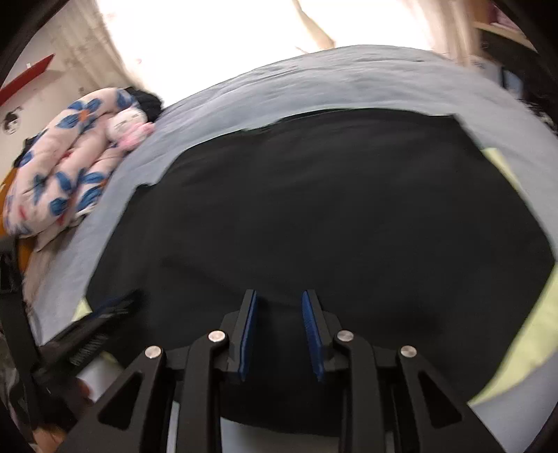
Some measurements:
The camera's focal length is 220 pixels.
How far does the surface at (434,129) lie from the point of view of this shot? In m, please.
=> 0.164
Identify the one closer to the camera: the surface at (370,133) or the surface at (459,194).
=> surface at (459,194)
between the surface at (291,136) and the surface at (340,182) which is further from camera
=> surface at (291,136)
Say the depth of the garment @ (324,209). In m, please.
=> 0.151
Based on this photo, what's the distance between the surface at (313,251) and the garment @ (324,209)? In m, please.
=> 0.033
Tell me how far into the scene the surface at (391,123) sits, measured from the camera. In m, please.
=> 0.180
